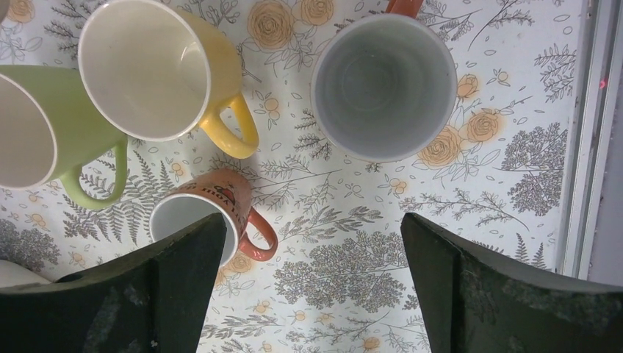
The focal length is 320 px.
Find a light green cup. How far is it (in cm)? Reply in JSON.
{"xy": [57, 134], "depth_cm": 20.3}
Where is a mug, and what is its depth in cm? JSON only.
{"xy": [161, 64], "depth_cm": 26.3}
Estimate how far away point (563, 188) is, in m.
0.296
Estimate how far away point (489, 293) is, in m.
0.075
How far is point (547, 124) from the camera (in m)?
0.277
